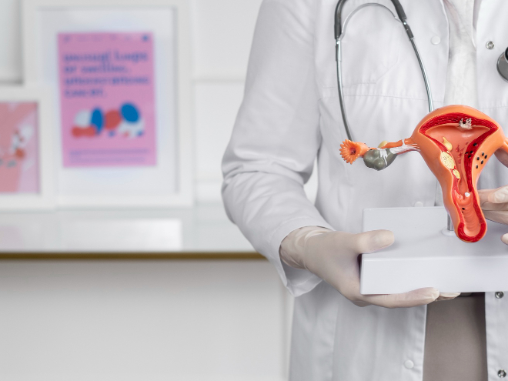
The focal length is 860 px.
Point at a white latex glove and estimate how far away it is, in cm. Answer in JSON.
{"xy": [345, 264], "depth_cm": 83.2}
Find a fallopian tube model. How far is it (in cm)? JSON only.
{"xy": [465, 158], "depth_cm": 80.9}
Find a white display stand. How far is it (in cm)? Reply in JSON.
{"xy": [446, 256], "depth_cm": 79.0}
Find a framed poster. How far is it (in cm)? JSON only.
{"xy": [115, 93], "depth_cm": 167.7}
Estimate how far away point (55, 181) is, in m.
1.683
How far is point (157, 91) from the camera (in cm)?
167.3
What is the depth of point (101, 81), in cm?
166.8
